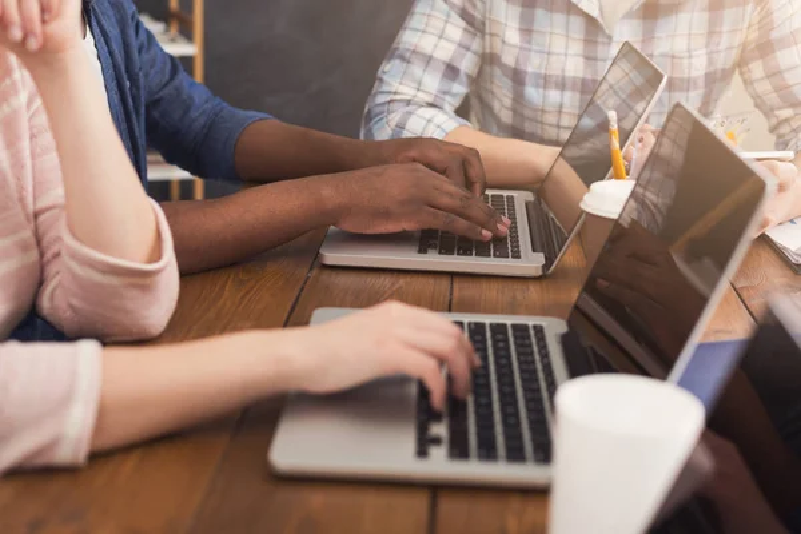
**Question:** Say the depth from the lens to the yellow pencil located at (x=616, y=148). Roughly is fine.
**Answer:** approx. 1.6 metres

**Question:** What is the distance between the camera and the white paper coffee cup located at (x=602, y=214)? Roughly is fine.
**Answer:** approx. 1.5 metres

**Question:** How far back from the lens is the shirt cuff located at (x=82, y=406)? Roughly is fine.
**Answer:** approx. 1.1 metres

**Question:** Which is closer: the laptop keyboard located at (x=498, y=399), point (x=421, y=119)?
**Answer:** the laptop keyboard located at (x=498, y=399)

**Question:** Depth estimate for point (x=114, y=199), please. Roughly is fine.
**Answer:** approx. 1.2 metres

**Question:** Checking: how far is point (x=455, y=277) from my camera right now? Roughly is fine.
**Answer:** approx. 1.5 metres

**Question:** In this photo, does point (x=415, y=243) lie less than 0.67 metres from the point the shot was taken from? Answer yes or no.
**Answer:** no

